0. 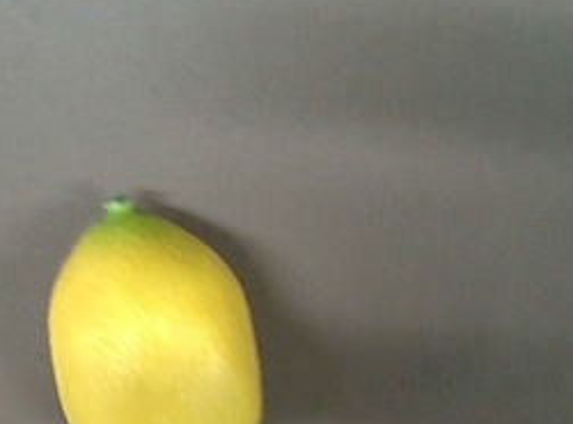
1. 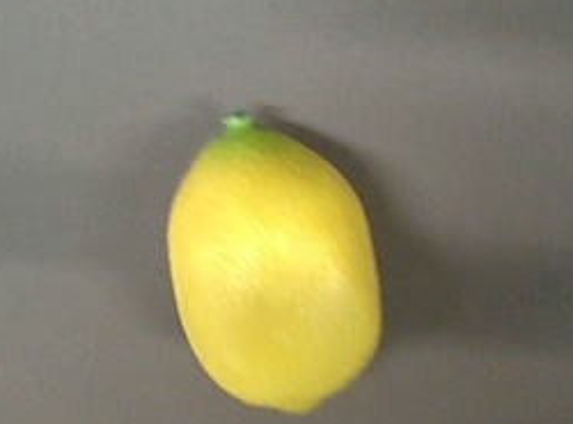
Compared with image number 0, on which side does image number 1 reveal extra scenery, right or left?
Left

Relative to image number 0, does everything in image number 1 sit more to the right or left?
Right

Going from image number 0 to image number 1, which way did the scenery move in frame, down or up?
Up

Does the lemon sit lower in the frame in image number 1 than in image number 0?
No

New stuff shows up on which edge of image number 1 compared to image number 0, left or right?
Left

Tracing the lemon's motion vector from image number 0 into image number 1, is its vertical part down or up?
Up

